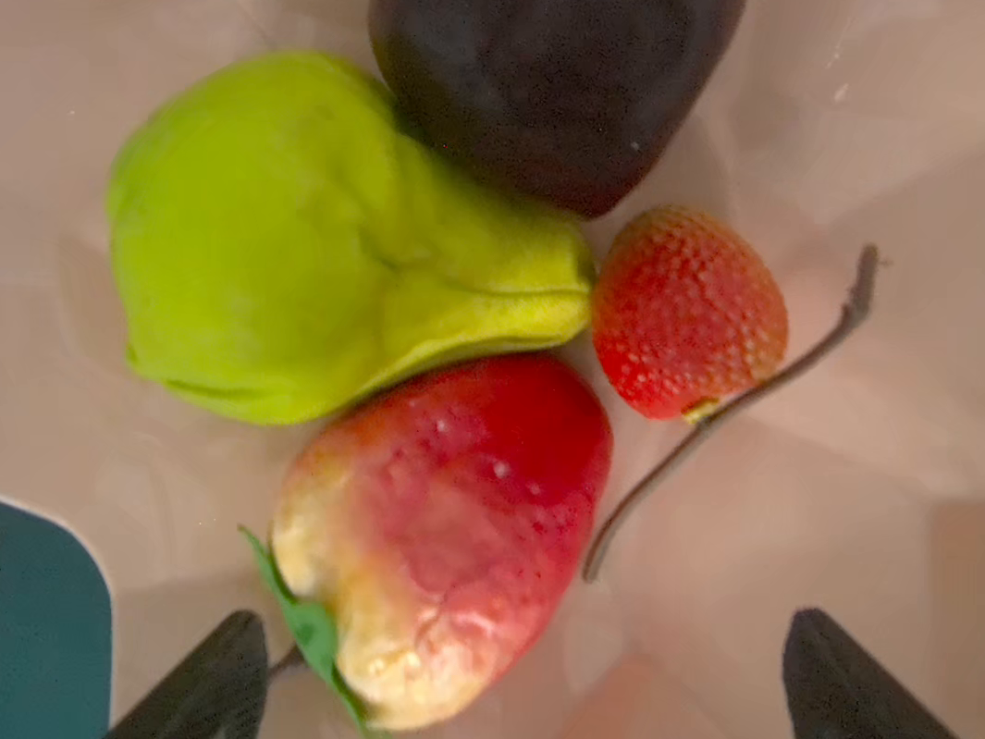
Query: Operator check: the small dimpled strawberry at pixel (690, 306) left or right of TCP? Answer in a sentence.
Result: For the small dimpled strawberry at pixel (690, 306), it's right.
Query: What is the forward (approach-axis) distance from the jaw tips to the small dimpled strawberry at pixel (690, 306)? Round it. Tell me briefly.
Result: Around 0.04 meters to go.
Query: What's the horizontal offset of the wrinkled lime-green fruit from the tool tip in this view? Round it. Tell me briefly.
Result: Approximately 0.03 meters left.
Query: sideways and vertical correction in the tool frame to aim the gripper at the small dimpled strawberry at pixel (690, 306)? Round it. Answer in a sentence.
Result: In the gripper frame, pointing the fingers straight at the small dimpled strawberry at pixel (690, 306) calls for a shift of 0.03 meters right and 0.04 meters up.
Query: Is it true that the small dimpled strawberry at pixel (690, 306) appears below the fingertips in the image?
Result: No.
